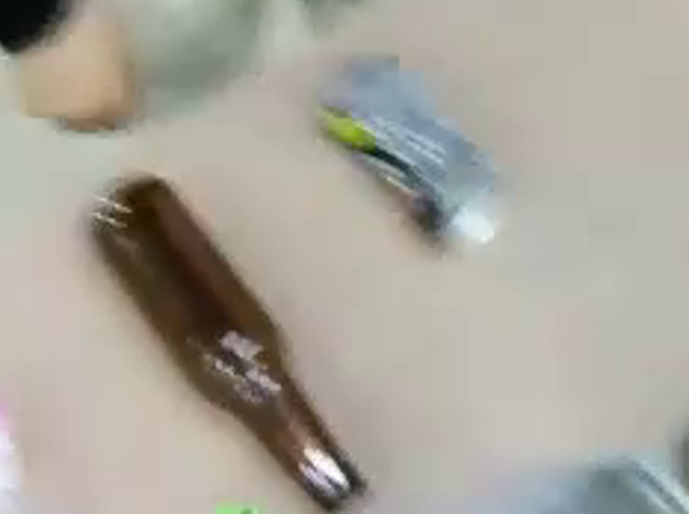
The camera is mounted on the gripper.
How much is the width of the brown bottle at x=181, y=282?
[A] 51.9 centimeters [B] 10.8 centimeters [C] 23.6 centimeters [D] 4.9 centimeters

D

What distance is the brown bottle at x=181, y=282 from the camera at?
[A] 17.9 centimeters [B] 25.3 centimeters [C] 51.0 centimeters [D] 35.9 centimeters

C

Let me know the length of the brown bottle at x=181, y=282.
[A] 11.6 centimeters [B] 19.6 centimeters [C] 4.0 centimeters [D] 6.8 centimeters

B

